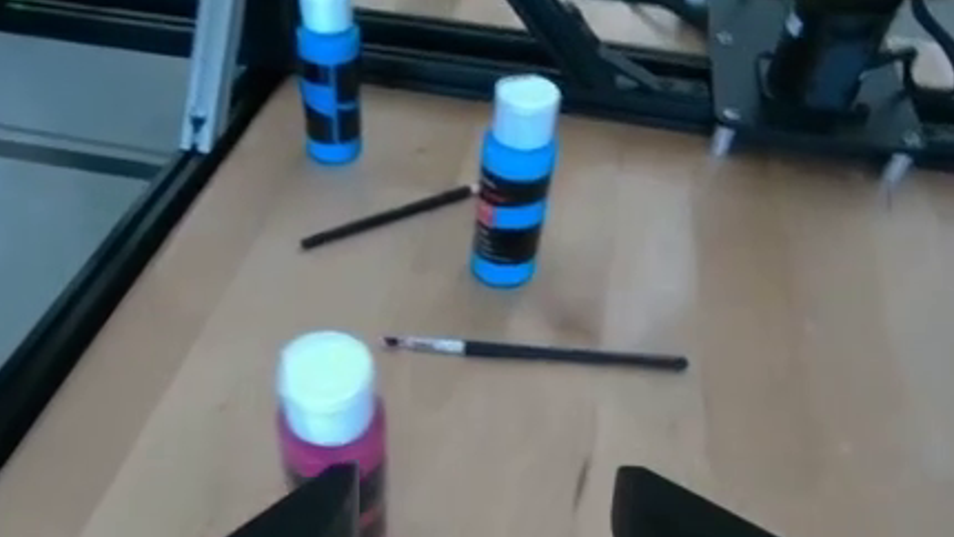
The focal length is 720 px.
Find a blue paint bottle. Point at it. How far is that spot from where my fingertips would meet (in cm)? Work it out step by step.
Where the fingertips would meet: at (497, 496), depth: about 10.9 cm
Blue paint bottle: at (515, 154), depth: about 31.4 cm
Forward = object depth - fingertip depth = 31.4 - 10.9 = 20.5 cm
Right of the fingertips: about 2.8 cm
Down from the fingertips: about -11.4 cm
Total distance = sqrt(forward^2 + right^2 + down^2) = sqrt(20.5^2 + 2.8^2 + (-11.4)^2) = 23.6 cm
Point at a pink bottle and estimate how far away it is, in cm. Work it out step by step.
Position in the image: (329, 402)
Edge pixels: (280, 449), (384, 449)
Span in pixels = 384 - 280 = 104 px
True span: about 3.1 cm
Depth = focal length * true span / span in pixels = 720 * 3.1 / 104 = 21.5 cm
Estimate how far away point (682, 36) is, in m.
0.556
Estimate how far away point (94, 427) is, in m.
0.308
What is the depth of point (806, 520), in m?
0.288
